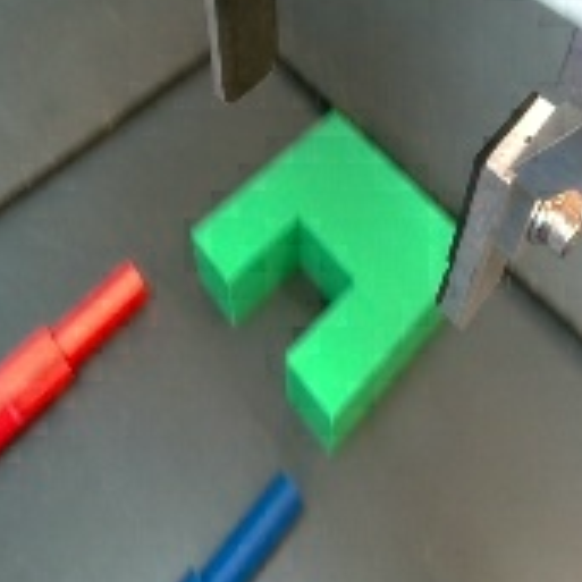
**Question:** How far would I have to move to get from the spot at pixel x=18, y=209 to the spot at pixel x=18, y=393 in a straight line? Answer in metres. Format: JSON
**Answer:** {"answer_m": 0.105}

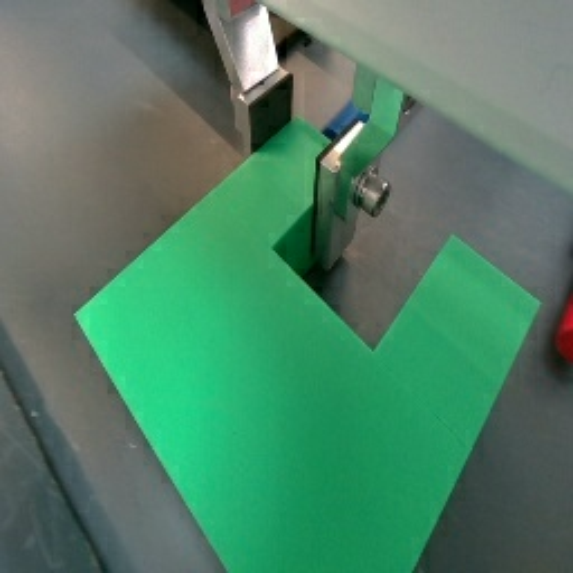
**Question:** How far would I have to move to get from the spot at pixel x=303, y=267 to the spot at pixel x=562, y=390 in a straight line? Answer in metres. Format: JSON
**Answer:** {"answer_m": 0.102}

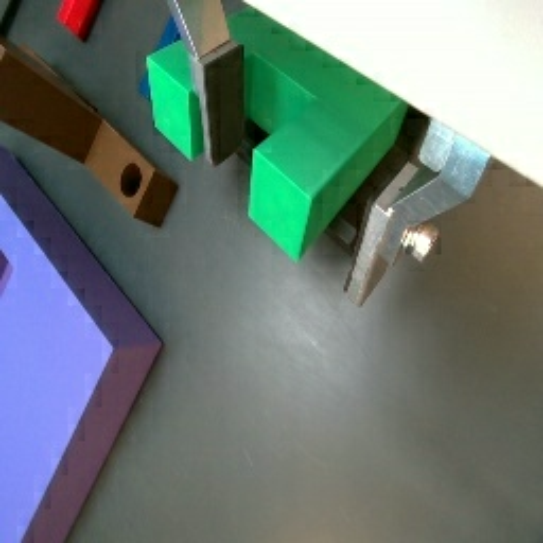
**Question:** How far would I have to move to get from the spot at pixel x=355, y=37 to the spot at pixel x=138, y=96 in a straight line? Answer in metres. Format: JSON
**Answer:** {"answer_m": 0.249}

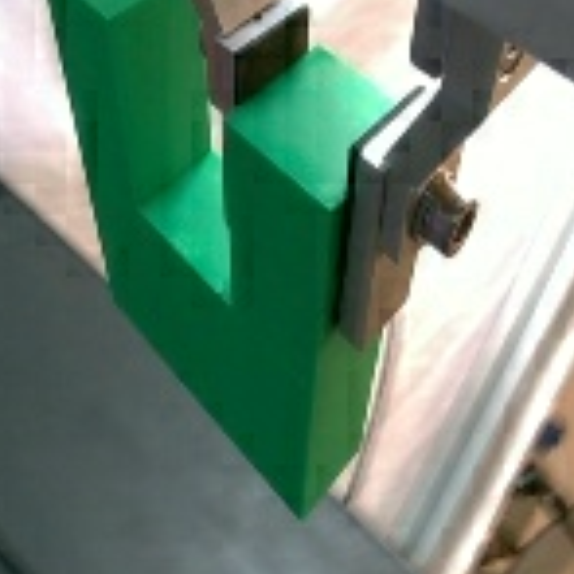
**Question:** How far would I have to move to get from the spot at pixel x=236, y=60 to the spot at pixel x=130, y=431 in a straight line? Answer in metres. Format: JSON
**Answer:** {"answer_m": 0.423}

